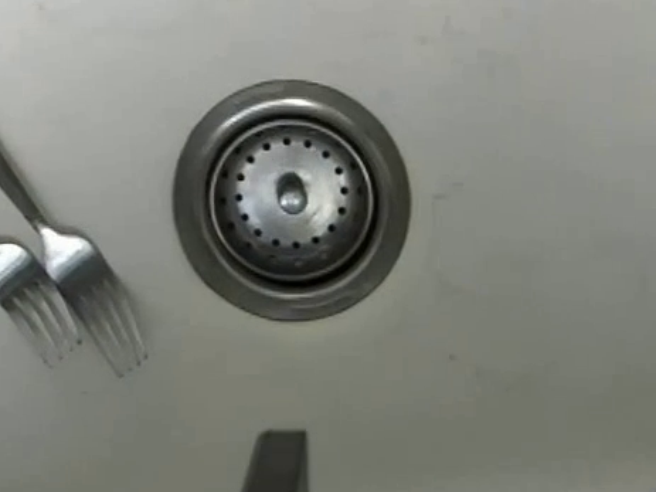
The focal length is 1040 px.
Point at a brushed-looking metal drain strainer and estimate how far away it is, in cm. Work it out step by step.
Position in the image: (288, 189)
Edges: (291, 81), (291, 319)
Apparent span = 319 - 81 = 238 px
True span ~ 11.4 cm
Distance from the camera = focal length * true span / apparent span = 1040 * 11.4 / 238 = 49.8 cm
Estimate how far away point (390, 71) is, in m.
0.489
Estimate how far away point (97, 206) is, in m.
0.501
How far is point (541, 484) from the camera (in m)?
0.504
